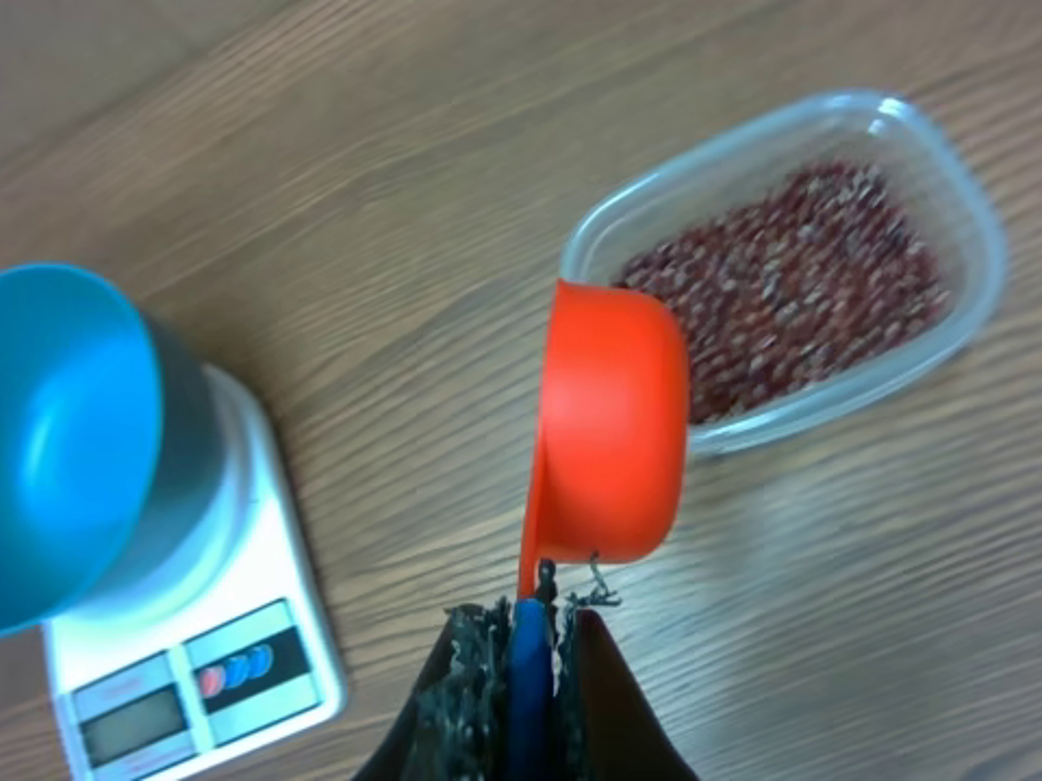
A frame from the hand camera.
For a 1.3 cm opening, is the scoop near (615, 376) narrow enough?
no
